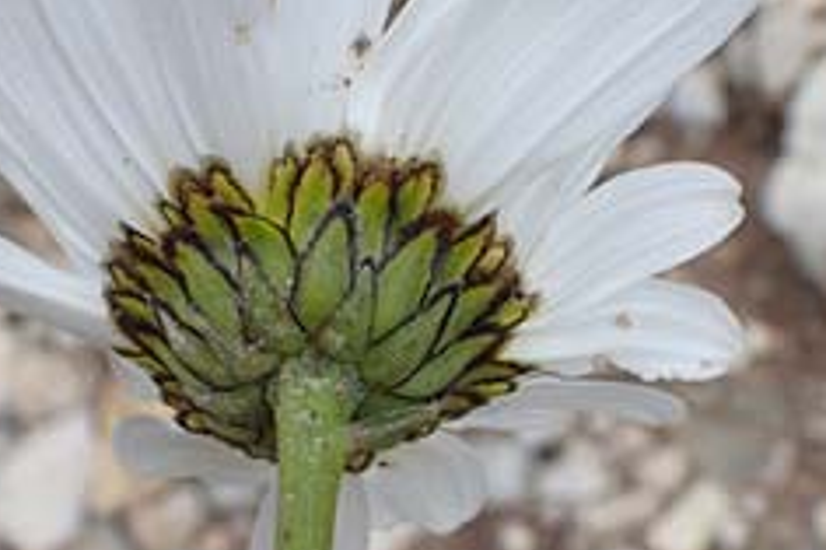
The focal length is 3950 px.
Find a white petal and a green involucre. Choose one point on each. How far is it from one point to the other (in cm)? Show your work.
White petal: at (26, 15), depth ≈ 15.6 cm
Green involucre: at (320, 296), depth ≈ 15.8 cm
Difference across the image ≈ 1.6 cm
Depth difference = 15.8 − 15.6 = 0.2 cm
Distance = √(difference across the image² + depth difference²) = √(1.6² + 0.2²) = 1.6 cm
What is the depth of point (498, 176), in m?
0.159
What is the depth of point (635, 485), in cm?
26.0
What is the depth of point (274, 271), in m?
0.159
